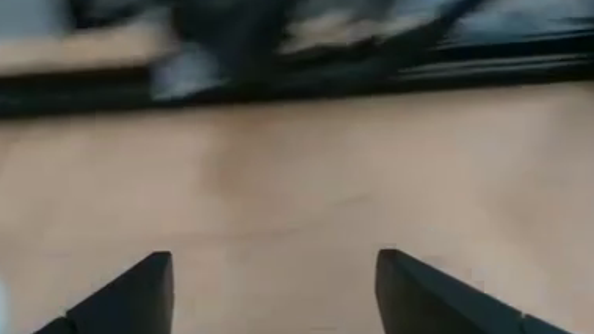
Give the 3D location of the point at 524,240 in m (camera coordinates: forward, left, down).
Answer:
(0.389, -0.162, 0.053)

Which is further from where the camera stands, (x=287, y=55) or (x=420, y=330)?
(x=287, y=55)

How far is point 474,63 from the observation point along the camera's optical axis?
53.8 cm

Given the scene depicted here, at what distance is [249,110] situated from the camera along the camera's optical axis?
49.3 cm

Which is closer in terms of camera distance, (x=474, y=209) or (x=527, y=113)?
(x=474, y=209)

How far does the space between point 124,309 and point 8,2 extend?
10.236ft

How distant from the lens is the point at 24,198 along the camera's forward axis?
1.283 feet

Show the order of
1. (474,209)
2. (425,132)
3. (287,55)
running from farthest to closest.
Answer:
1. (287,55)
2. (425,132)
3. (474,209)

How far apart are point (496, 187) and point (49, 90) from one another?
1.384 ft

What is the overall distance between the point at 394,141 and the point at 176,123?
200 millimetres

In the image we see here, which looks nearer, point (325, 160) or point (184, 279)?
point (184, 279)

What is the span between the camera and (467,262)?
0.371 meters

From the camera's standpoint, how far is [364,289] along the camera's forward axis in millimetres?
349

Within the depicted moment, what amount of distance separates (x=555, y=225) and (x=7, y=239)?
1.352ft

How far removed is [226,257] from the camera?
36.0 cm

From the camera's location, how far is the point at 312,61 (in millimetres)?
522

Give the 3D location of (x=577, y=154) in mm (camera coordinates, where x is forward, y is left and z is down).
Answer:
(465, -234, -10)

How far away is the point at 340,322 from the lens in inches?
12.93

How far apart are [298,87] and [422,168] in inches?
5.56

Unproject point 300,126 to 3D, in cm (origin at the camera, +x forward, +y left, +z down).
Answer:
(48.0, -0.1, -3.8)

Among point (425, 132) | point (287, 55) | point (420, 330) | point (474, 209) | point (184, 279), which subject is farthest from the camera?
point (287, 55)

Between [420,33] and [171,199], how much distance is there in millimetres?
281

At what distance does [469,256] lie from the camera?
1.231 feet
